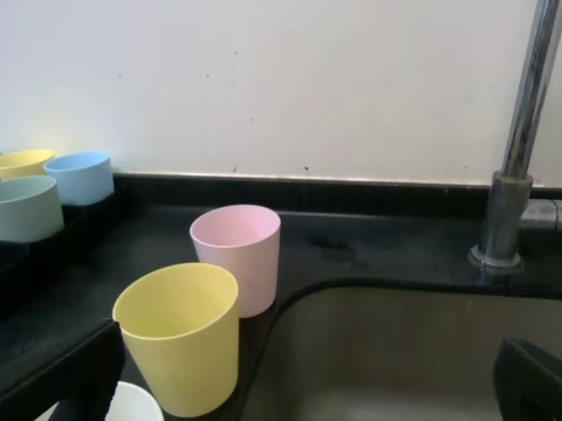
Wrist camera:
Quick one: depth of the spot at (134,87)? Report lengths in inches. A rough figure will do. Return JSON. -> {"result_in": 20}
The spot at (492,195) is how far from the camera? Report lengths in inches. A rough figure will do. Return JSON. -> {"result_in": 14}
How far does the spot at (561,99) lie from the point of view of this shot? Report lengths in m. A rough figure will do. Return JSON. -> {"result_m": 0.42}
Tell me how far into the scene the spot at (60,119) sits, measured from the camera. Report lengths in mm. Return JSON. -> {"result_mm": 554}
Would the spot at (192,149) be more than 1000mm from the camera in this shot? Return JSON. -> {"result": false}
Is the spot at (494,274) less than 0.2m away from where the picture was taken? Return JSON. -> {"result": false}
